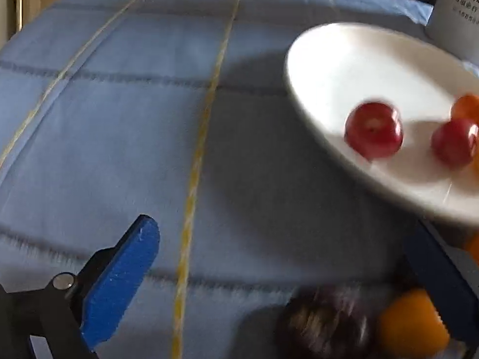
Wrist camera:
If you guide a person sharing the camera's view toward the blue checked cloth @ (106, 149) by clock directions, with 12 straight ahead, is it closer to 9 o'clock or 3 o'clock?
9 o'clock

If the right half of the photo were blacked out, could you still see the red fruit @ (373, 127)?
no

